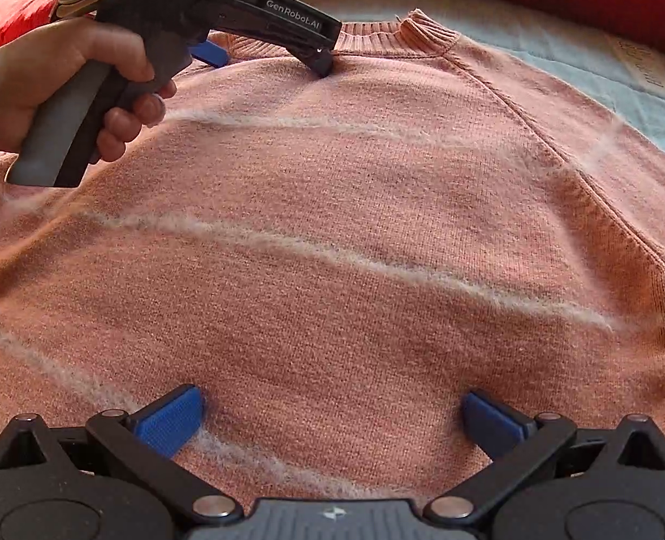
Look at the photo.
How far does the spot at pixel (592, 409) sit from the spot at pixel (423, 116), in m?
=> 0.177 m
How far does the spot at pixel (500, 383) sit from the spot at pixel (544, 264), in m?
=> 0.060 m
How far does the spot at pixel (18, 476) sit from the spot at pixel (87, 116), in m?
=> 0.177 m
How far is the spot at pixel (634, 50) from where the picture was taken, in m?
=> 0.328 m
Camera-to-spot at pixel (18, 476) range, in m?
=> 0.050 m
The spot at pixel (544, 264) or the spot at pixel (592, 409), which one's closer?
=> the spot at pixel (592, 409)
